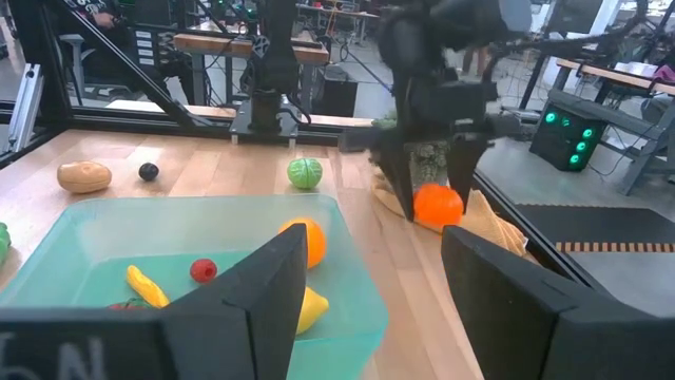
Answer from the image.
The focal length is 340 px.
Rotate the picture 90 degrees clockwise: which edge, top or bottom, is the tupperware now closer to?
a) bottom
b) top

b) top

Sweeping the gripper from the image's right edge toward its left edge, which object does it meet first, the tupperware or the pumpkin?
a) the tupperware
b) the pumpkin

b) the pumpkin

